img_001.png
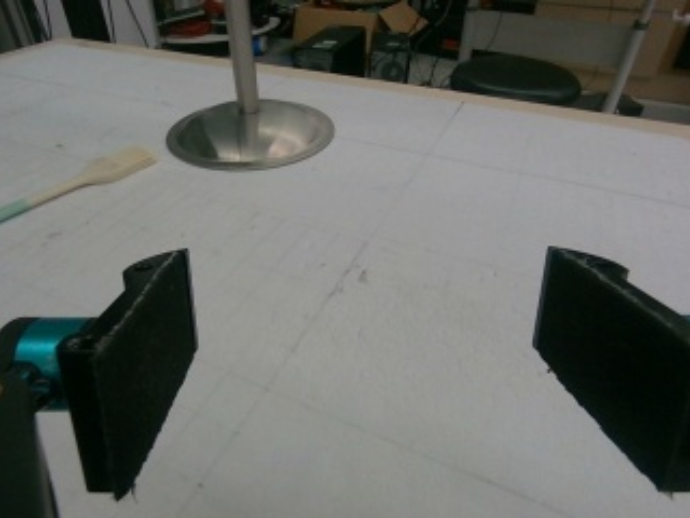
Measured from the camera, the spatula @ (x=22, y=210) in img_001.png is 31.1 centimetres away.
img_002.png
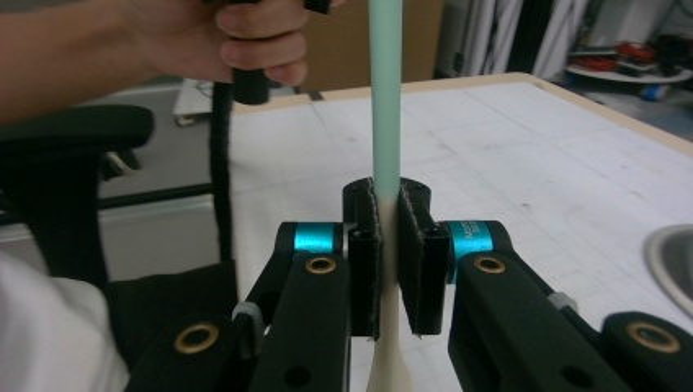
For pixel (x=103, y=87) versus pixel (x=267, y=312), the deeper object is pixel (x=103, y=87).
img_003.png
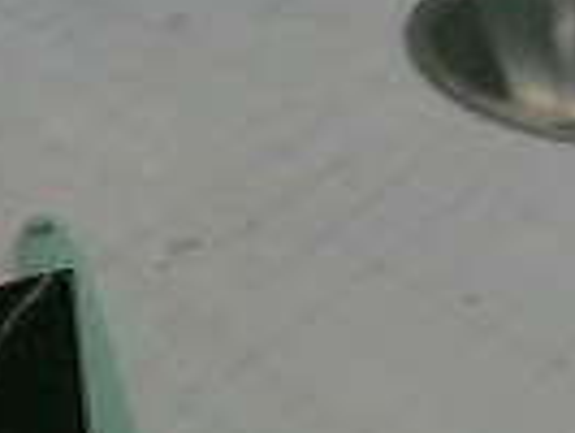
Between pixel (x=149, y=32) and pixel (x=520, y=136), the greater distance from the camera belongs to pixel (x=149, y=32).
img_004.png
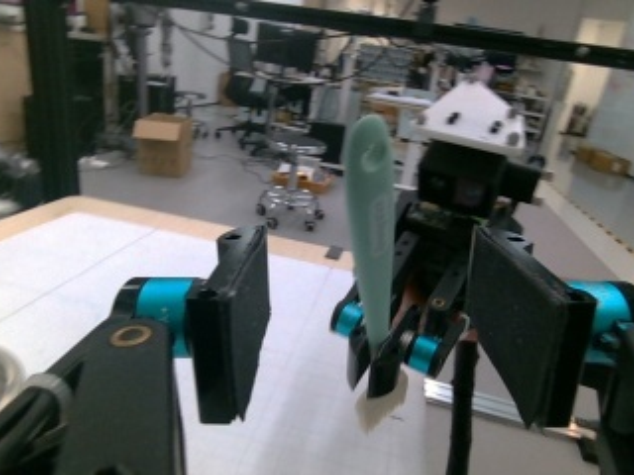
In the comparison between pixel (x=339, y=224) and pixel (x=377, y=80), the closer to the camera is pixel (x=339, y=224).
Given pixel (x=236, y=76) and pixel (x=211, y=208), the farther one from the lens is pixel (x=236, y=76).
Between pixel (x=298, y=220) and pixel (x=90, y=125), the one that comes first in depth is pixel (x=298, y=220).
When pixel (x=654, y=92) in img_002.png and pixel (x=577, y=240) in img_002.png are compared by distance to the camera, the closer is pixel (x=577, y=240) in img_002.png.
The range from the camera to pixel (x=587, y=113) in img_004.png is 488.6 centimetres.
